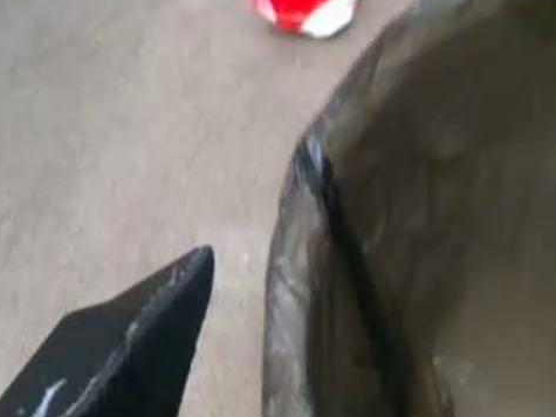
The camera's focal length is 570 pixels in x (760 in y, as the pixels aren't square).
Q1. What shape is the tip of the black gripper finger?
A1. Tapered, roughly pointed

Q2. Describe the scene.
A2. A container or bin lined with a dark, translucent plastic bag fills the right side, standing on a grayish-beige floor. A black gripper finger reaches in from the lower left. A red and white object is partly visible at the top edge.

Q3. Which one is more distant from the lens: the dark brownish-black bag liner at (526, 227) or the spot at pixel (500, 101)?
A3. the dark brownish-black bag liner at (526, 227)

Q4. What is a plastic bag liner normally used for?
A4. Holding trash

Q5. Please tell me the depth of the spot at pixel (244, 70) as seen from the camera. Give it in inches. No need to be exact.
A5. approx. 23 inches

